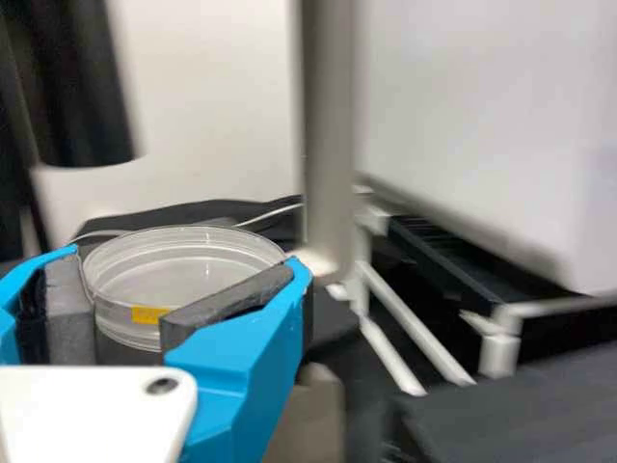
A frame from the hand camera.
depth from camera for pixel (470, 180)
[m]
0.309 m
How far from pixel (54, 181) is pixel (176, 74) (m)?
0.292 m
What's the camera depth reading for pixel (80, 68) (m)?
0.152 m
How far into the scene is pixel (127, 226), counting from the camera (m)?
0.782 m
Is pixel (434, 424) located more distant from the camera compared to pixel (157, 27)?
no
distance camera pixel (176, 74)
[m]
0.783 m
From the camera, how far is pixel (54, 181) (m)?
0.784 m
